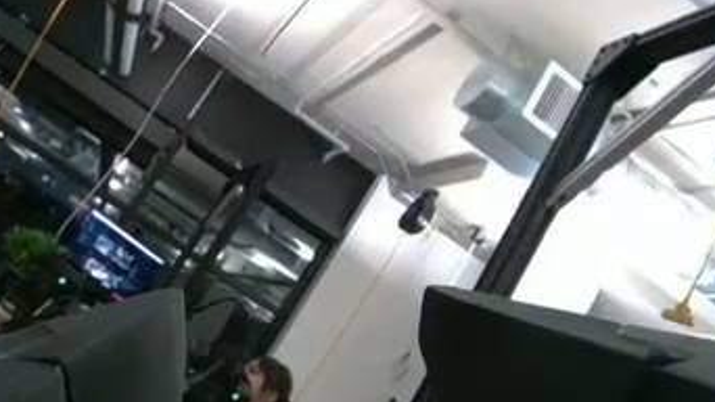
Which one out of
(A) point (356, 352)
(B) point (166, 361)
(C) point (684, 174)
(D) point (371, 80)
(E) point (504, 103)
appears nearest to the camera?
(B) point (166, 361)

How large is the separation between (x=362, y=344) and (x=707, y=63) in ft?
14.222

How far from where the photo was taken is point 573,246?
13.058 feet

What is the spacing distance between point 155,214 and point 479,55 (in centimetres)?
251.3

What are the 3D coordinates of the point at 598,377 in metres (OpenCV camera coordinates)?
(0.024, 0.018, 0.074)

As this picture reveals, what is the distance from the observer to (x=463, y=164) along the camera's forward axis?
14.932 feet

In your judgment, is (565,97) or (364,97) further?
(364,97)

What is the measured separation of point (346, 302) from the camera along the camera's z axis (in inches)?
198.24

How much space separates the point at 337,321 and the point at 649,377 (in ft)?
16.327

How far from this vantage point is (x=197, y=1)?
446.9 centimetres

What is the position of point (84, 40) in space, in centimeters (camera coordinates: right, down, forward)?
(-196.2, -115.6, 463.7)

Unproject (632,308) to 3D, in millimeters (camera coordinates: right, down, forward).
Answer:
(1427, 571, 3844)

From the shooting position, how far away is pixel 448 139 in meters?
4.575

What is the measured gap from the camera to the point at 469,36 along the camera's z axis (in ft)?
11.135

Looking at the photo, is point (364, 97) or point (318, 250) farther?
point (318, 250)

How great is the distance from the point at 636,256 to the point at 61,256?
116.68 inches

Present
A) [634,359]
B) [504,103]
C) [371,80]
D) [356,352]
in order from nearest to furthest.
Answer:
[634,359] → [504,103] → [371,80] → [356,352]

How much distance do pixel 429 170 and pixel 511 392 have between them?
485.4 cm

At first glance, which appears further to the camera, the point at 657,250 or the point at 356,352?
the point at 356,352

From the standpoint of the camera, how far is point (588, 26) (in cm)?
298.0

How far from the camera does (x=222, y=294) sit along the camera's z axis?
4.934 meters

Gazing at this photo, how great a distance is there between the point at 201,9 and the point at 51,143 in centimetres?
140.6

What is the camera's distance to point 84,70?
4622 millimetres
